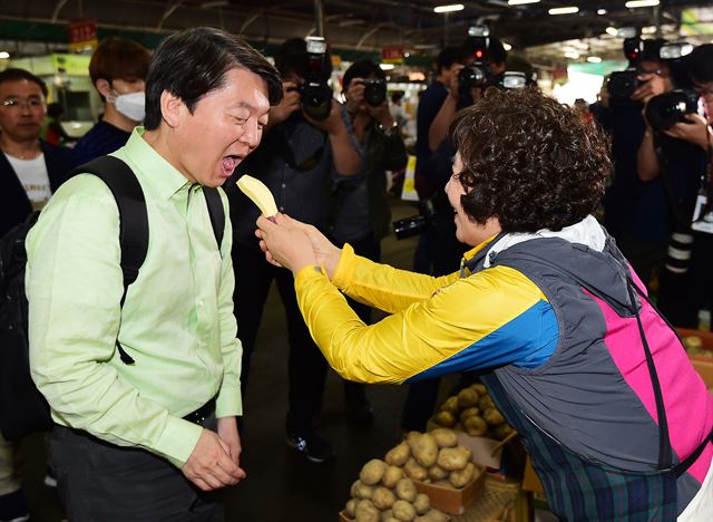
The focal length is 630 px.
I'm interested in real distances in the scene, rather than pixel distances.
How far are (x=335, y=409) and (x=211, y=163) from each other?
2.51 meters

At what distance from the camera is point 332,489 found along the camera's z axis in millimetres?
2809

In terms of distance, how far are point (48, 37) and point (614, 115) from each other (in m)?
10.3

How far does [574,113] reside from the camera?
4.13ft

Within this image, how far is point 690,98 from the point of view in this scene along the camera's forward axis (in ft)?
8.63

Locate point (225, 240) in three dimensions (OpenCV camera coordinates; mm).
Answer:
(-319, -50, 1546)

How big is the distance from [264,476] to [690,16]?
16.3 meters

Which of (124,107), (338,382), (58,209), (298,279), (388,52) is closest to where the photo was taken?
(58,209)

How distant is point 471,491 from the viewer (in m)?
2.22

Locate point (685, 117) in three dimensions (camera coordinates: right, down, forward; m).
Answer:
(1.38, -0.60, 2.67)

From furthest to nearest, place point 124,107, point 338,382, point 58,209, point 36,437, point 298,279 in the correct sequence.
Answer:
point 338,382, point 36,437, point 124,107, point 298,279, point 58,209

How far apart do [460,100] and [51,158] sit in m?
1.92

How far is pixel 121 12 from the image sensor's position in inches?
444

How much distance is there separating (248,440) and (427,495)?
51.2 inches

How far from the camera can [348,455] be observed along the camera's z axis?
3.06m

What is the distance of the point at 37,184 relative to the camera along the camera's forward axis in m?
2.79

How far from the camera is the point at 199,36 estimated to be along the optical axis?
4.02 feet

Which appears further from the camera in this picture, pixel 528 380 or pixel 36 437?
pixel 36 437

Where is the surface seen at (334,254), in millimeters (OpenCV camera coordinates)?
(-55, -16, 1619)

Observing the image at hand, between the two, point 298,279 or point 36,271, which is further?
point 298,279

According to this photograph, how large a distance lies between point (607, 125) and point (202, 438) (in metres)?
2.75

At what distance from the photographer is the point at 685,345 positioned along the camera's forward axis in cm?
262

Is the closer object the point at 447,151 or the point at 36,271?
the point at 36,271
